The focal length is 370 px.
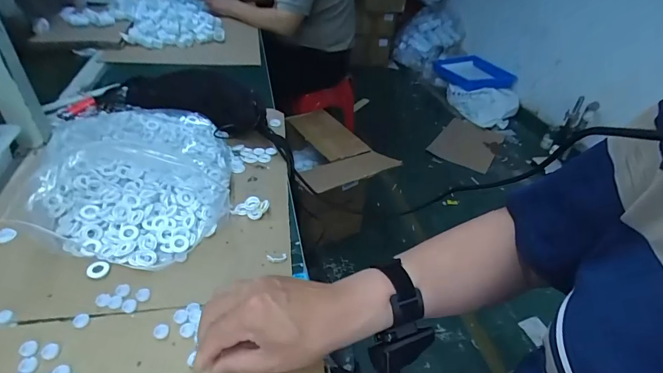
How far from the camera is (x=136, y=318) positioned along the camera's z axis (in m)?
0.416

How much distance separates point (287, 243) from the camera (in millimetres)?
518

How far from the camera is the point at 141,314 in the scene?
16.54 inches

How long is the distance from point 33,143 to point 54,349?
43.2cm

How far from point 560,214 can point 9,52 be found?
0.778 m

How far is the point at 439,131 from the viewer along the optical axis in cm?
223.7

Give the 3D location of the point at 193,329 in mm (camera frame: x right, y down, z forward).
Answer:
(-147, 154, 405)

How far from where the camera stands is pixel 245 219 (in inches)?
21.70

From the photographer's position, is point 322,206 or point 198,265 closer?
point 198,265

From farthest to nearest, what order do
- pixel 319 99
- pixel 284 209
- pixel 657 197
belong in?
pixel 319 99 > pixel 284 209 > pixel 657 197

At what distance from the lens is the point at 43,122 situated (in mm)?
663

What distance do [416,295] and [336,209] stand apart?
1.186 m

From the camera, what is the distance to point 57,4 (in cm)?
114.2

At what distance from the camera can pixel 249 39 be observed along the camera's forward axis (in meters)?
1.240

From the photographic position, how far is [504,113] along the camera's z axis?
233.2 cm

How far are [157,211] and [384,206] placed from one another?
4.159 feet

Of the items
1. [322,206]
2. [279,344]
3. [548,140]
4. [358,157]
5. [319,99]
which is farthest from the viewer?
[548,140]

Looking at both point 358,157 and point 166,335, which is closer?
point 166,335

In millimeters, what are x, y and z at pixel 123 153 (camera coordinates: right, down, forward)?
(-335, -53, 615)

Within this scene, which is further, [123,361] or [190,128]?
[190,128]

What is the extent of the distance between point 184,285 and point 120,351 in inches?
3.54

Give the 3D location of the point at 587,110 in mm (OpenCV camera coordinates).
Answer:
(1303, -386, 1819)

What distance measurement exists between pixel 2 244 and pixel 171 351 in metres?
0.288
